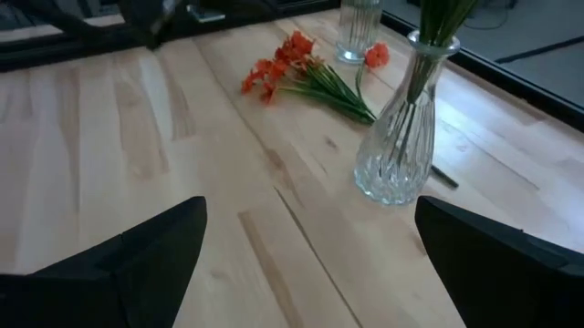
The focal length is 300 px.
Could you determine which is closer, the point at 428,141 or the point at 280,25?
the point at 428,141

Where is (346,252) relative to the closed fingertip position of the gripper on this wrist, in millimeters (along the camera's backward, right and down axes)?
(-134, 36, 58)

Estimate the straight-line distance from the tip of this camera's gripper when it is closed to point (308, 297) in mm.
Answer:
137

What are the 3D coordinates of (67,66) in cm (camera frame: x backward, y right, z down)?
(-46.9, -35.6, -15.2)

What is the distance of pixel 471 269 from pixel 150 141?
0.340m

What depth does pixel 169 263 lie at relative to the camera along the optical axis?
0.260ft

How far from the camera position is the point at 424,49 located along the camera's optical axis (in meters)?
0.193

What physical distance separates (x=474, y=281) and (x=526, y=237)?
0.057 feet

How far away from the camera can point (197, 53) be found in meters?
0.498

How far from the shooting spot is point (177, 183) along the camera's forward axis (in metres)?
0.297

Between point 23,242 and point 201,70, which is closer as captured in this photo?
point 23,242

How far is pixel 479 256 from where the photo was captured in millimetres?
76

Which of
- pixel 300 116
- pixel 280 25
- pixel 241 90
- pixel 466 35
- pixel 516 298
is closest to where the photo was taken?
pixel 516 298

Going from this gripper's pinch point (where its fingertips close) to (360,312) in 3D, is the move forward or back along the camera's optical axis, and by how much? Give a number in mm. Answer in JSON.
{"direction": "forward", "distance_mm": 102}

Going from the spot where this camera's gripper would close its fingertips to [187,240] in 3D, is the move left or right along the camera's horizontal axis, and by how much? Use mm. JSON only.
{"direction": "left", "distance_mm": 42}

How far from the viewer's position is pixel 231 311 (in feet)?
0.697

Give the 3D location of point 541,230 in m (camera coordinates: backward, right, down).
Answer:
(-0.257, 0.221, 0.061)

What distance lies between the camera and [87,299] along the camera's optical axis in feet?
0.169

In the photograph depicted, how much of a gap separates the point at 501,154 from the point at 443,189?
0.313ft

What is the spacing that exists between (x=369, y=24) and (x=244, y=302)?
0.400 metres

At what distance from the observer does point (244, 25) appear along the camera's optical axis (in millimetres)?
578

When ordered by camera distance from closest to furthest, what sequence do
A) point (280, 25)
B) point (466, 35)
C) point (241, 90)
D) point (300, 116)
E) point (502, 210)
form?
point (502, 210), point (300, 116), point (241, 90), point (280, 25), point (466, 35)

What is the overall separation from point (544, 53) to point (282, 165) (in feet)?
9.507

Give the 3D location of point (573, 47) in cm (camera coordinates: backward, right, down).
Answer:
(-230.5, 222.5, -88.5)

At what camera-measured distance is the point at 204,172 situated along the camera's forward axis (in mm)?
307

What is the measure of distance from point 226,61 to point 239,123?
0.165 m
